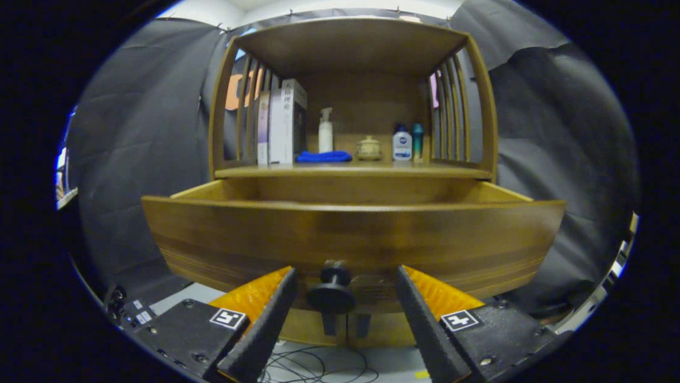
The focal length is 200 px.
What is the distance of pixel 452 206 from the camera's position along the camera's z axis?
13.6cm

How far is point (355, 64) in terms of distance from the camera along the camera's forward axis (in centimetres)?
52.2

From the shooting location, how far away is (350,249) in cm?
14.9

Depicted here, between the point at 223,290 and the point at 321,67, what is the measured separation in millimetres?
710

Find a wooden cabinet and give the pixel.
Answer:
(352, 44)

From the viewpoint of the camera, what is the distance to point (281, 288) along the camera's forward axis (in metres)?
0.11

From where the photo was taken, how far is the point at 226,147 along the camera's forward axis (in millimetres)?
1042

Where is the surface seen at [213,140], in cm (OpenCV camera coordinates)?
(-25.1, -11.7, 32.8)

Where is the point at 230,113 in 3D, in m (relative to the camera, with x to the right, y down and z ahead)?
(-0.672, -0.550, 1.003)

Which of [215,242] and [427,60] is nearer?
[215,242]

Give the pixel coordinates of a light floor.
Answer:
(383, 367)

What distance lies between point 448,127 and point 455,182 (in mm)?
225

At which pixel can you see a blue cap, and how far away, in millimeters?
(401, 143), 595 millimeters

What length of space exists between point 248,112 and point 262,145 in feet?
0.38

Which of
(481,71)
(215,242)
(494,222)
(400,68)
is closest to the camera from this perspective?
(494,222)

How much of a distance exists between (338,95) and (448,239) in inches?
25.34

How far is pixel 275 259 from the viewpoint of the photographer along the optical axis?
0.524 ft

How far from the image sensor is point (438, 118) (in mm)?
548

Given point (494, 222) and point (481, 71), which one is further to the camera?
point (481, 71)

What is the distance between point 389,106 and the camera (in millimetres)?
610
